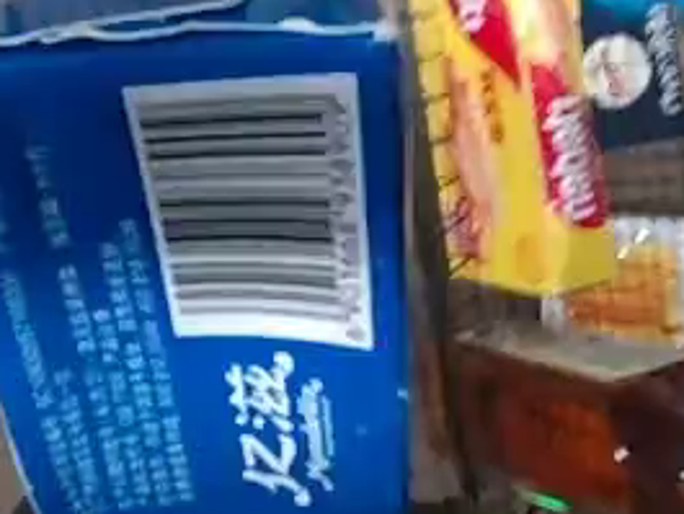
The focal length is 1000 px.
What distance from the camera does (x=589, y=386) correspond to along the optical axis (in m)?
0.41

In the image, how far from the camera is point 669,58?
1.829 feet

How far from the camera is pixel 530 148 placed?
441 mm

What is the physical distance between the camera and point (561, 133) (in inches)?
17.33

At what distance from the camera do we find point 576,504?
1.359 feet

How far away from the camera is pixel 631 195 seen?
0.64 m

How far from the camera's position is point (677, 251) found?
1.955 feet

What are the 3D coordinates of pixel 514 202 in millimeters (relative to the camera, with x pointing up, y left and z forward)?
(25, -79, 458)

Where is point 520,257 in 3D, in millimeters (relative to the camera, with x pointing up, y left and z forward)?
(0, -81, 462)

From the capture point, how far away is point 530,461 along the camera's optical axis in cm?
43.5

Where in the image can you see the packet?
[228,347]
